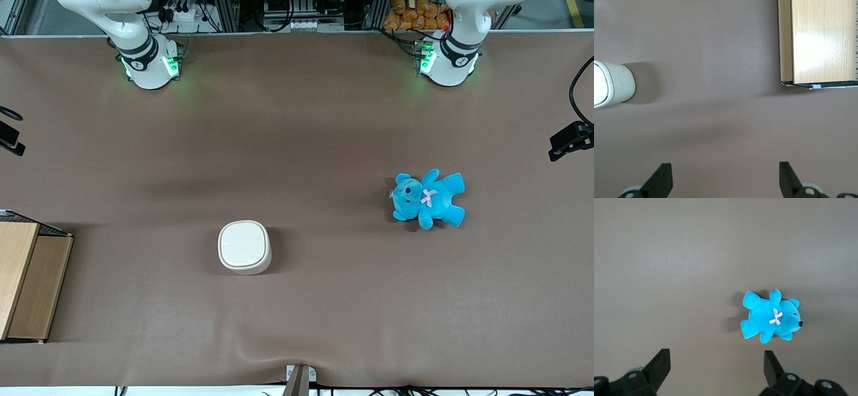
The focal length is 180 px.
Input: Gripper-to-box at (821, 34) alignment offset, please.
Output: 21 centimetres to the right and 17 centimetres up.
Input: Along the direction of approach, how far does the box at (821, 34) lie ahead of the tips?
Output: Approximately 31 centimetres.
